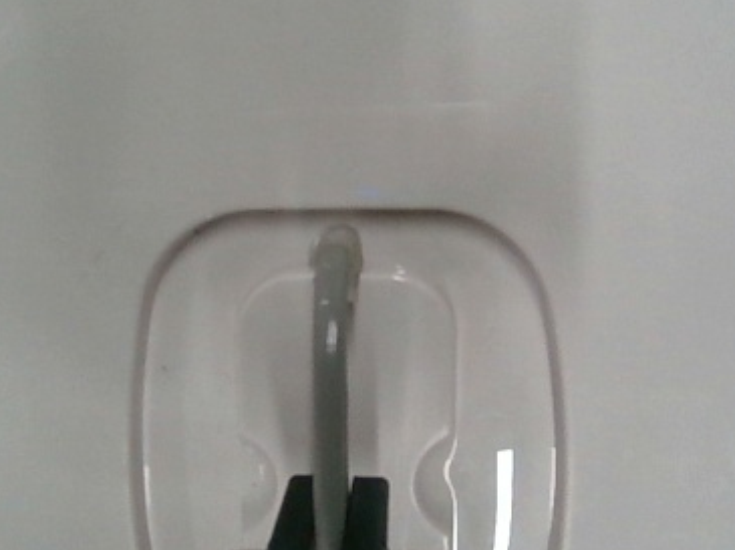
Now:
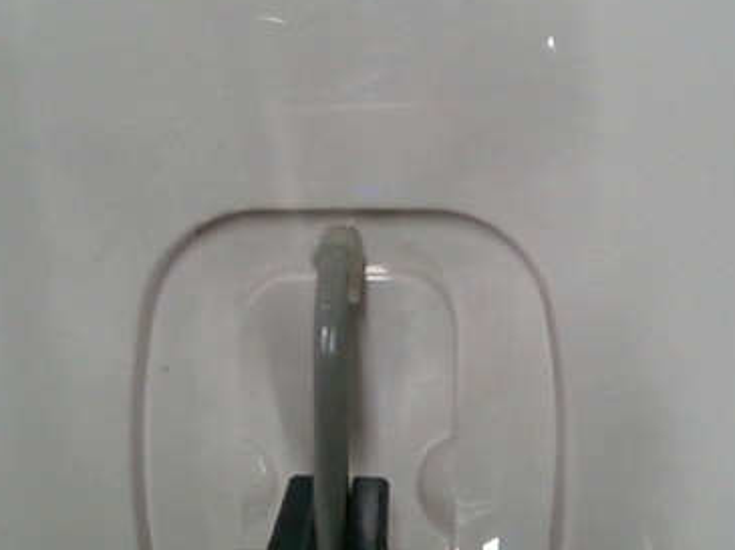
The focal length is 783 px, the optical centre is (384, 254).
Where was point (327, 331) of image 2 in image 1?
moved
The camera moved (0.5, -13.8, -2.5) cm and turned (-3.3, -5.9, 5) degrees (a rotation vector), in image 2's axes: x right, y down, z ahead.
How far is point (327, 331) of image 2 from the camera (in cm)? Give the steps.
Same point in image 1: it moved, so can't triangulate
Depth ≈ 16.2 cm
